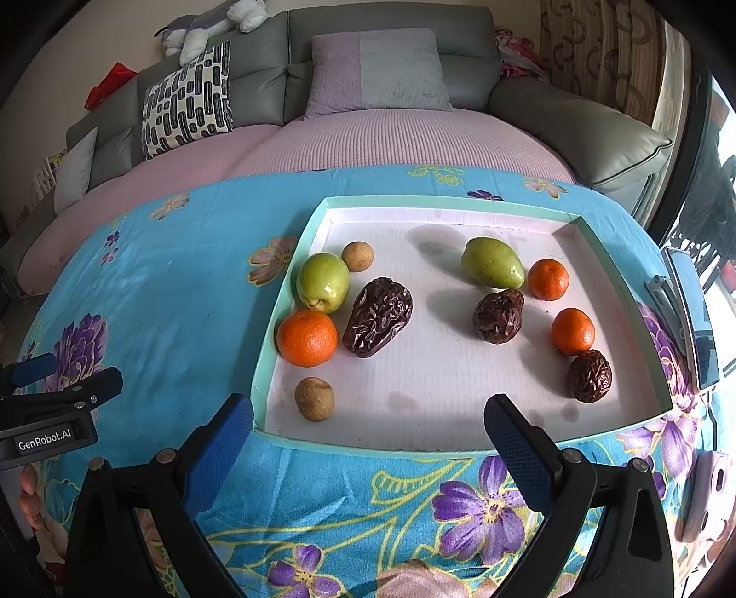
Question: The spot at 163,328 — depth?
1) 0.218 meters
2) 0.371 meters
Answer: 1) 0.218 meters

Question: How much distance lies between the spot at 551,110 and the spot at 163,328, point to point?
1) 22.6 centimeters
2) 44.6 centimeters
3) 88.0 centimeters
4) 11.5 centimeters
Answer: 3) 88.0 centimeters

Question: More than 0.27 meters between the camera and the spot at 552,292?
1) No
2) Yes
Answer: 1) No

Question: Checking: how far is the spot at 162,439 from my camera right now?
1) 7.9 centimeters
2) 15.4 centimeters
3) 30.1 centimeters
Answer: 2) 15.4 centimeters

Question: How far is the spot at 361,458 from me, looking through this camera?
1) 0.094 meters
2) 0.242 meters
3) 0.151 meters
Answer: 3) 0.151 meters

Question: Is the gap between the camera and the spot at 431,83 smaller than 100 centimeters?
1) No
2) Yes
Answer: 2) Yes

